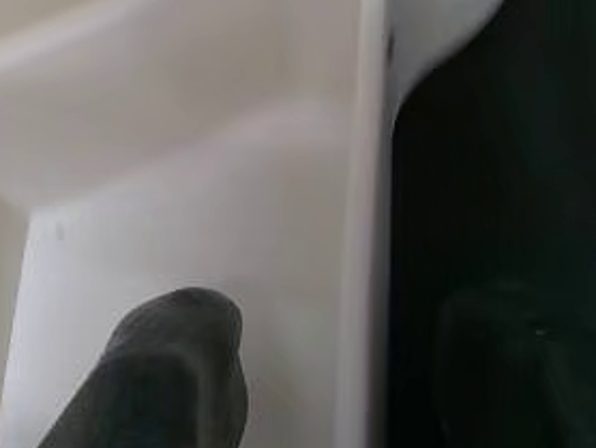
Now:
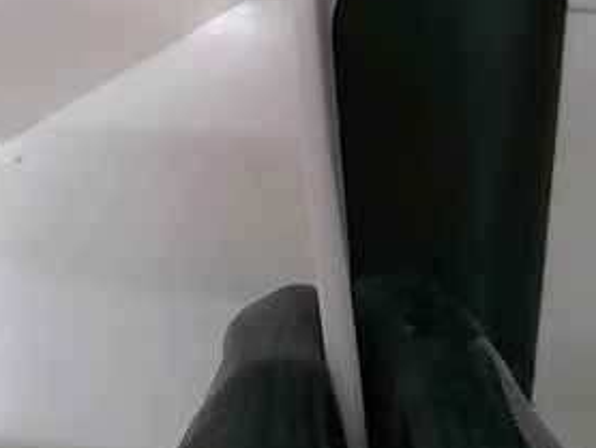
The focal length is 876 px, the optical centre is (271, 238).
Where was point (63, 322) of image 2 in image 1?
hidden
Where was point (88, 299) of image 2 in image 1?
hidden
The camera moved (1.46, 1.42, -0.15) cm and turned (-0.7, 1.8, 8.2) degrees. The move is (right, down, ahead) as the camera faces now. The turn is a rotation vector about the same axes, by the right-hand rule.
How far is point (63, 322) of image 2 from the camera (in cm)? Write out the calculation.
In image 1: hidden, so can't triangulate
Estimated depth ≈ 13.0 cm
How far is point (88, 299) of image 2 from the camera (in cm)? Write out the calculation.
In image 1: hidden, so can't triangulate
Estimated depth ≈ 13.0 cm
